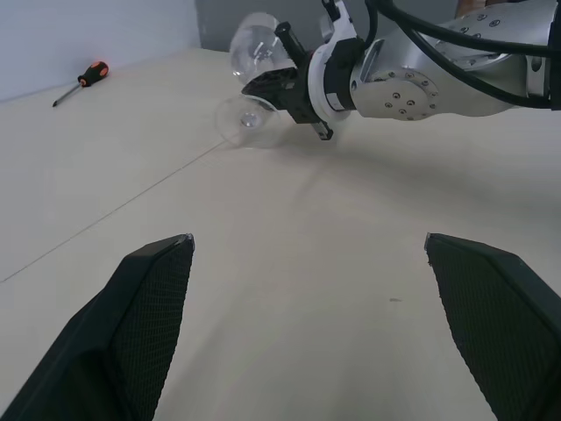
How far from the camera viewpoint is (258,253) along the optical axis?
256mm

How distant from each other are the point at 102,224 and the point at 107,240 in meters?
0.024

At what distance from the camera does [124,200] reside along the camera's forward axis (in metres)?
0.317

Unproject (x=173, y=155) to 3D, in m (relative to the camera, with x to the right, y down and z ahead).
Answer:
(-0.118, -0.063, 0.382)

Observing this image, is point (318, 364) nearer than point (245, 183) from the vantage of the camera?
Yes

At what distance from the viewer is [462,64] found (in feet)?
0.723

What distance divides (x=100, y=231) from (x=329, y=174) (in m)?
0.209

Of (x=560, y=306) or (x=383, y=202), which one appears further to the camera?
(x=383, y=202)

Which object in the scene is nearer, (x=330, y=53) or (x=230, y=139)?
(x=330, y=53)

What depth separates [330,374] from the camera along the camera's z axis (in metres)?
0.179

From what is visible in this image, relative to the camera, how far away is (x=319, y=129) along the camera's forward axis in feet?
1.222

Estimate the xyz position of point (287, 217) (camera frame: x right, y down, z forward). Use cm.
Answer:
(0.6, 0.4, 28.9)

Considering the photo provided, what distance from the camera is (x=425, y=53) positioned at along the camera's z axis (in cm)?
22.5

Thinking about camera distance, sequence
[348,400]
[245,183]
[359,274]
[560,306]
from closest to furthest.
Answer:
[560,306] < [348,400] < [359,274] < [245,183]

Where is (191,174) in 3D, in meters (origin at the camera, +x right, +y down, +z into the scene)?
(-0.090, -0.039, 0.349)

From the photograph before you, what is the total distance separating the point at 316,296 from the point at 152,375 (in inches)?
6.34

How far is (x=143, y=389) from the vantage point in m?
0.067

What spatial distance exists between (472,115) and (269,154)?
0.646 feet

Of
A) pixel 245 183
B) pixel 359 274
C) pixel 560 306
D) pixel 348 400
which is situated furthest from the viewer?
pixel 245 183

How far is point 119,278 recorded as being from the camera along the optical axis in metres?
0.070

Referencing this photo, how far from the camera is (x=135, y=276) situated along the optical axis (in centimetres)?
7.0

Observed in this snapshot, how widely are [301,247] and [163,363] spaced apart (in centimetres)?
18.8

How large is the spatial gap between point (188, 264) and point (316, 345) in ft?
0.398
